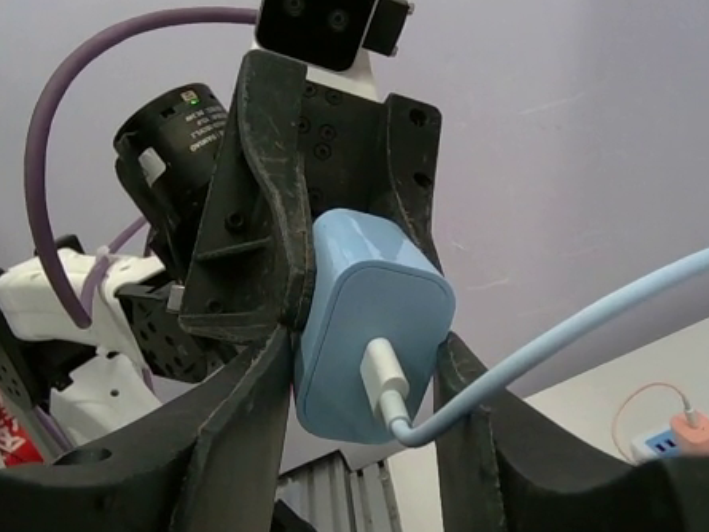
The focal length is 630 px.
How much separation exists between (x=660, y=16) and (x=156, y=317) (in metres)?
0.70

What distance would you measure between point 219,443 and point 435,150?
172 mm

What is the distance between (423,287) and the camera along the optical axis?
13.2 centimetres

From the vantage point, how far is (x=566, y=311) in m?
0.81

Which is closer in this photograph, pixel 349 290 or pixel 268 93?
pixel 349 290

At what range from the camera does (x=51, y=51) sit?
2.273ft

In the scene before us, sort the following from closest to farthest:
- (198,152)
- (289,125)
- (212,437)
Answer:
(212,437) < (289,125) < (198,152)

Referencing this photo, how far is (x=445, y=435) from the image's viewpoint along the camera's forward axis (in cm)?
11.8

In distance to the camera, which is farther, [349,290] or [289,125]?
[289,125]

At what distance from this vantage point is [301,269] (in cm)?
14.4

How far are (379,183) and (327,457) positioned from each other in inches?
26.85

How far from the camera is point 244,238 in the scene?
0.713 ft

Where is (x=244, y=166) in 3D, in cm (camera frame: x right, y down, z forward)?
(-3.8, -3.5, 22.2)

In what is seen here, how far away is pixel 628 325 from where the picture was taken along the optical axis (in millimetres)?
815

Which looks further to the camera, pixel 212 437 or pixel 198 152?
pixel 198 152

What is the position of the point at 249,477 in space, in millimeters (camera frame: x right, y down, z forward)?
(-17, 35, 103)

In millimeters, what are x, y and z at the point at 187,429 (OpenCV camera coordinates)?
(-23, 23, 88)

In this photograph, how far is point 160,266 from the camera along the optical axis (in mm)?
404

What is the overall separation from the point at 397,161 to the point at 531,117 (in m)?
0.58

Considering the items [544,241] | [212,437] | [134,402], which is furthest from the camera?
[544,241]

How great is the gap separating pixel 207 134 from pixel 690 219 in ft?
2.34

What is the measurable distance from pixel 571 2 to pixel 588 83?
0.10m

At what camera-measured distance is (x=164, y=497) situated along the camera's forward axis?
0.218 feet
